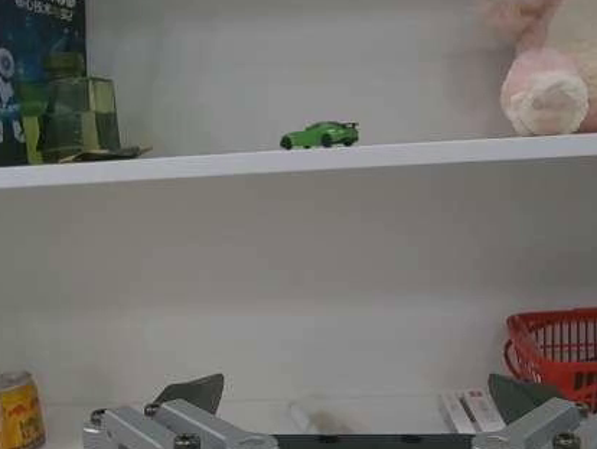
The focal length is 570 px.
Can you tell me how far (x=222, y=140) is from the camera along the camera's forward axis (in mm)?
746

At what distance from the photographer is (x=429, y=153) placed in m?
0.49

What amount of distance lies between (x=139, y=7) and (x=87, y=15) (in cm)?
6.8

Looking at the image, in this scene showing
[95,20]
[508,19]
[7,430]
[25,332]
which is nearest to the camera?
[508,19]

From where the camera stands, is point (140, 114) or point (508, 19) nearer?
point (508, 19)

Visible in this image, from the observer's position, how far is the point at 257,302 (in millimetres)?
772

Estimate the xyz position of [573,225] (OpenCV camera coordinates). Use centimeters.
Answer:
(35.4, 0.2, 71.5)

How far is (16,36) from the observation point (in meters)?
0.63

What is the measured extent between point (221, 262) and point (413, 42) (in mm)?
373

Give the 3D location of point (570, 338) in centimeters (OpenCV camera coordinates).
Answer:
(36.0, 15.1, 72.6)

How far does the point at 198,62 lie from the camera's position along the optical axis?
0.74 m

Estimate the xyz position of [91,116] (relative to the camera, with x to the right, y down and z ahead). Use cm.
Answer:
(-22.2, -11.6, 63.0)

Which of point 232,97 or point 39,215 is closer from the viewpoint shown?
point 232,97

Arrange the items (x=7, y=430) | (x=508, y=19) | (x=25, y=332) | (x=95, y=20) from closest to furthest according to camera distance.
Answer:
1. (x=508, y=19)
2. (x=7, y=430)
3. (x=95, y=20)
4. (x=25, y=332)

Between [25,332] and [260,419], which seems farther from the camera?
[25,332]

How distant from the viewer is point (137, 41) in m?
0.74

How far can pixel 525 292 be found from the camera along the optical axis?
28.81 inches

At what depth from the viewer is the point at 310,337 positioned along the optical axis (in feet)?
2.53

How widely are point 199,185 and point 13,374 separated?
0.33 metres

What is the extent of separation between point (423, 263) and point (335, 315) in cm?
13.7

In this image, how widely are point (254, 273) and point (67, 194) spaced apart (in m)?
0.27

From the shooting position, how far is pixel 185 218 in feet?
2.51

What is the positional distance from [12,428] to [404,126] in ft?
1.96
